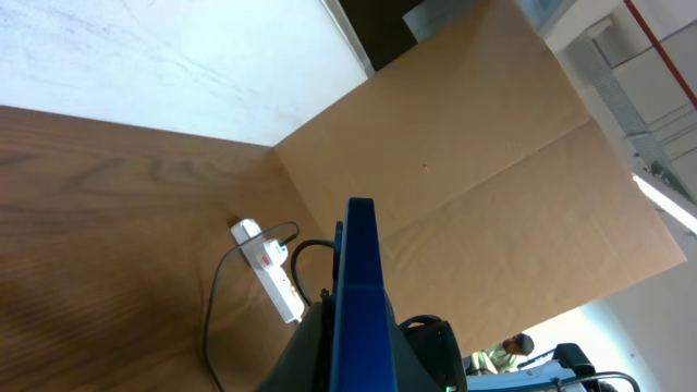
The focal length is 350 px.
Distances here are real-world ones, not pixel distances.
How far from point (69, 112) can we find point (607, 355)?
3846 mm

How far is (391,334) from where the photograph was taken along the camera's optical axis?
0.070 metres

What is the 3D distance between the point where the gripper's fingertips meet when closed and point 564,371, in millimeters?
354

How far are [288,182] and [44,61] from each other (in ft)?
2.335

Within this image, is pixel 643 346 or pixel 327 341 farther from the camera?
pixel 643 346

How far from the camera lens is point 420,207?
3.275ft

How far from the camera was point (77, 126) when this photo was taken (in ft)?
1.543

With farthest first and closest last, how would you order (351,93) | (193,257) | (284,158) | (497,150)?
(284,158) → (351,93) → (497,150) → (193,257)

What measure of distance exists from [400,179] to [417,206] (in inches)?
3.59

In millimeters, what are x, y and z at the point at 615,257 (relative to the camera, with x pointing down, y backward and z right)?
(155, -885, 669)

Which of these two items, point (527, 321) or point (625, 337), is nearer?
point (527, 321)

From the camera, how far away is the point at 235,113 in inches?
29.39

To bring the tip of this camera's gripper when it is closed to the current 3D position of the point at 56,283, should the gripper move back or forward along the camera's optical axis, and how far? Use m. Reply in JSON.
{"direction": "forward", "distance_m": 0.247}

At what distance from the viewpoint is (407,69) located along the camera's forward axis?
969mm

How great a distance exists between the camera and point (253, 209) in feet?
2.564

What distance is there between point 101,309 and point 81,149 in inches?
8.59

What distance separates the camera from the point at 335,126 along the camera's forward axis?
3.405 feet

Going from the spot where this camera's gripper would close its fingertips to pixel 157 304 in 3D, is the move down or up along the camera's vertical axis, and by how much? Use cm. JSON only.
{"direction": "down", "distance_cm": 9.9}

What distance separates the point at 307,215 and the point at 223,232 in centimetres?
43.0

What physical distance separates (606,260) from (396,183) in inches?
22.38

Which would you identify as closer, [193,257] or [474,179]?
[193,257]

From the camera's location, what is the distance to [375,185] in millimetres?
1025

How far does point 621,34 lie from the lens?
8.273 ft

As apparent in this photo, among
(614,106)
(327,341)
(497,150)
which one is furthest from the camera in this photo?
(614,106)

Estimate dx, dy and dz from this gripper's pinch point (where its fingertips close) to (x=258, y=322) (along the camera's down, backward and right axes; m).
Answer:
(0.176, -0.489, -0.152)

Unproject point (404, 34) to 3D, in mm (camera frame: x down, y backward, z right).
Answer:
(-441, -959, 145)

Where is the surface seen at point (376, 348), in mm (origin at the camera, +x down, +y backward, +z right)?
(28, -64, 5)
